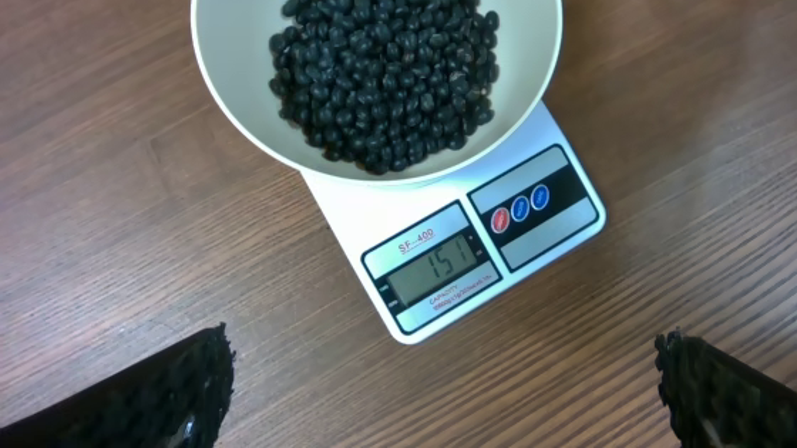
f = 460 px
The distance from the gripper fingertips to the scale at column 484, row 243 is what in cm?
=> About 18.5 centimeters
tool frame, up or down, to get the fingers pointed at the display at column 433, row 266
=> Down
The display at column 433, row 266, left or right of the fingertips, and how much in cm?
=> Left: 1.3 centimeters
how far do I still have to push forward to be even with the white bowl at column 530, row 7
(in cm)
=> About 18.8 centimeters
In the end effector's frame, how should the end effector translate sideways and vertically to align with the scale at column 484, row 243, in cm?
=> Right: 1.7 centimeters, down: 7.8 centimeters
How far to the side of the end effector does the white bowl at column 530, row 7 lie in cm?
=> Right: 3.9 centimeters
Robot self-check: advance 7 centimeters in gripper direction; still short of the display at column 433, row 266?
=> Yes
